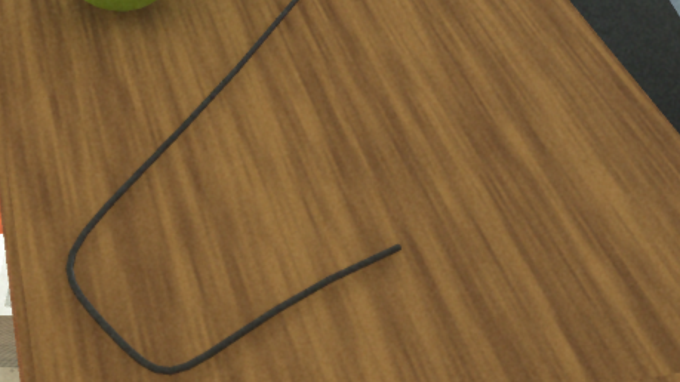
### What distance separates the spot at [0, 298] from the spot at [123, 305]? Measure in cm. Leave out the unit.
63

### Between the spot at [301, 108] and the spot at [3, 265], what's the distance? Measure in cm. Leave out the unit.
60

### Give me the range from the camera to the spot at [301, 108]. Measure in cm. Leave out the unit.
54

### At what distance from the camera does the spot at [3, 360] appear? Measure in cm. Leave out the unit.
105

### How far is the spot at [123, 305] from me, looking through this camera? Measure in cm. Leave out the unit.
43

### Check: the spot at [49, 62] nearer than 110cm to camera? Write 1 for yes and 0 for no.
1

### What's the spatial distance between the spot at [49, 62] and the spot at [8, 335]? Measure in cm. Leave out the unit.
54

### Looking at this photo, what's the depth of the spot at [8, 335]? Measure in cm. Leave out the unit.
102

